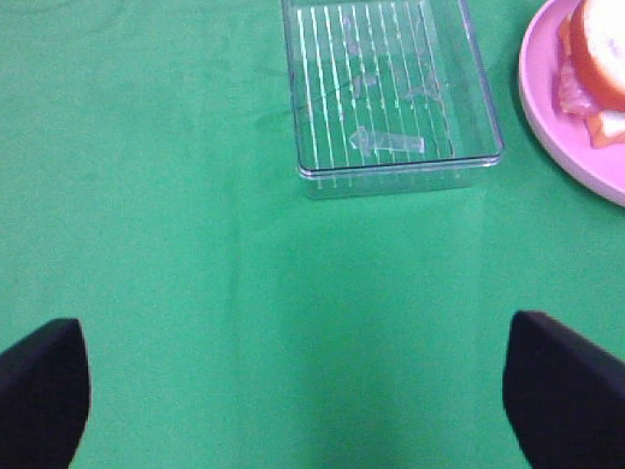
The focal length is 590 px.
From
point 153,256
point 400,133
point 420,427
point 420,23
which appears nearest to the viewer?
point 420,427

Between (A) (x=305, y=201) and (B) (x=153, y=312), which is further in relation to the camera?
(A) (x=305, y=201)

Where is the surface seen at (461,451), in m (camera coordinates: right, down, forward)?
(0.088, 0.127, 0.364)

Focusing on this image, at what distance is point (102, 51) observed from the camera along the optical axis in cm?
46.0

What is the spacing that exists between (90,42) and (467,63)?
29.0cm

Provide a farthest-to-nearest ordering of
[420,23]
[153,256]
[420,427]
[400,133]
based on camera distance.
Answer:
[420,23] → [400,133] → [153,256] → [420,427]

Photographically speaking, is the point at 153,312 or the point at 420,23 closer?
the point at 153,312

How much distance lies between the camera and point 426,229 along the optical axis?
16.32 inches

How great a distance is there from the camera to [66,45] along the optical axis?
461 millimetres

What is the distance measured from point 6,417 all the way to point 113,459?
0.295 meters

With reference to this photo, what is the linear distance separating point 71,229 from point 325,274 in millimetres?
177

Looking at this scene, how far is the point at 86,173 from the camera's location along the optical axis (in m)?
0.422

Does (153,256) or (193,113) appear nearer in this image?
(153,256)

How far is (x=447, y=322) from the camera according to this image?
39.2cm

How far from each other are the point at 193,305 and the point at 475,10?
325mm

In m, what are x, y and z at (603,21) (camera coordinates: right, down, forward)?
(0.203, -0.149, 0.418)

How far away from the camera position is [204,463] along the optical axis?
0.357 meters

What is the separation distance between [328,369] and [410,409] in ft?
0.178

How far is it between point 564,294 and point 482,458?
0.390ft

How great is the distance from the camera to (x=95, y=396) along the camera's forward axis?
369 millimetres

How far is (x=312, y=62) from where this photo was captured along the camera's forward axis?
0.460m

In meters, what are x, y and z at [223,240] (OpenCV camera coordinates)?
(-0.061, 0.004, 0.407)

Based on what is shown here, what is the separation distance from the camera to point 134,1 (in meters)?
0.477
